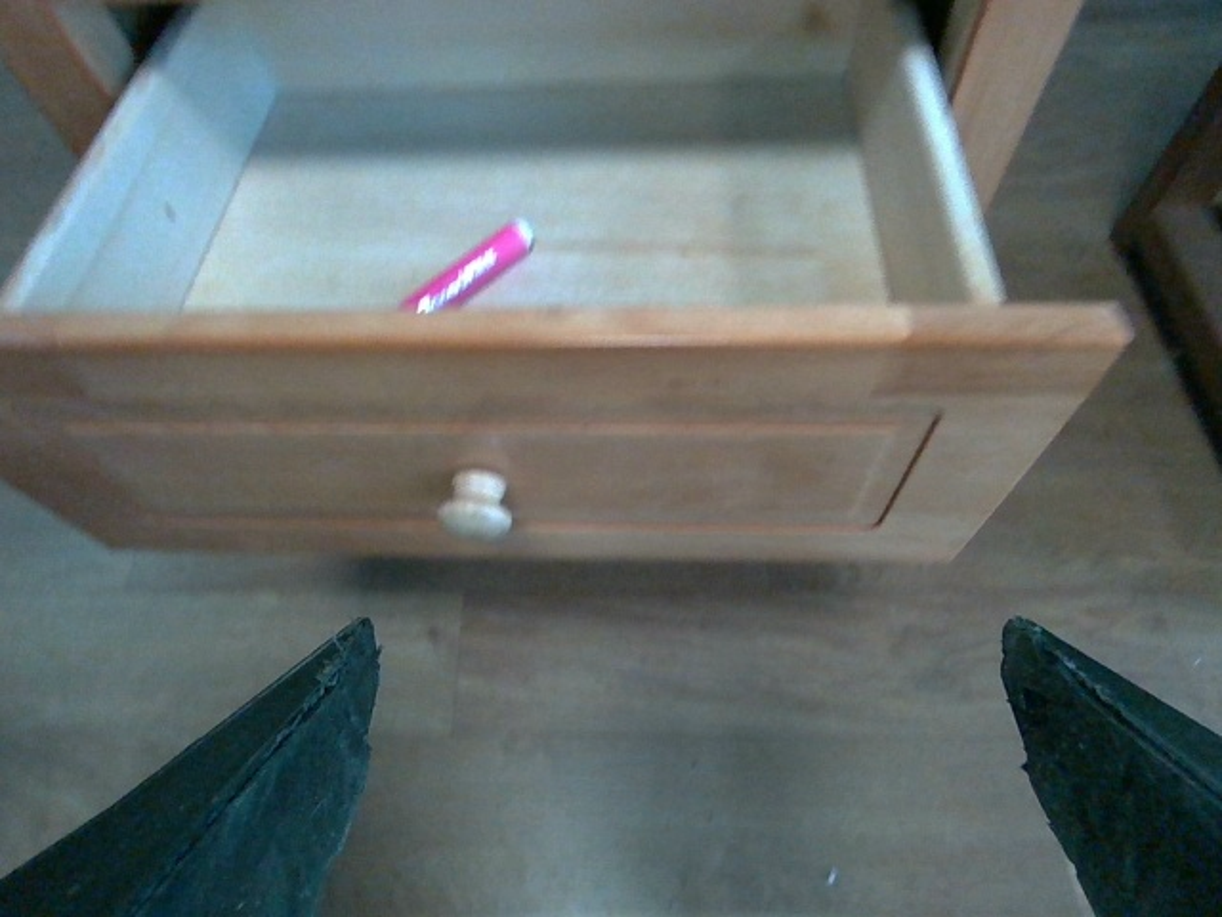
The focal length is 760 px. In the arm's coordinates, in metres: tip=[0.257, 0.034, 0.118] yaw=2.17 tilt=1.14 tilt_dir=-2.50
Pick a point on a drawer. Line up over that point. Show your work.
Drawer: pixel (573, 411)
Where the gripper would land: below the image
Error right in the image ~ -0.027 m
Error up in the image ~ 0.104 m
Image right, in the arm's axes = (cos(yaw), sin(yaw)) = (cos(2.17), sin(2.17)) = (-0.564, 0.826)
Image up, in the arm's axes = (-sin(yaw), cos(yaw)) = (-0.826, -0.564)
Move = error right * image right + error up * image up = -0.027 * (-0.564, 0.826) + 0.104 * (-0.826, -0.564) = (-0.071, -0.081) m
New position = tip + move = (0.257, 0.034) + (-0.071, -0.081) = (0.186, -0.047) m
Distance to move = sqrt((-0.071)**2 + (-0.081)**2) = 0.108 m
Lined up to begin with (within 0.02 m)? 0.108 >= 0.02, so no
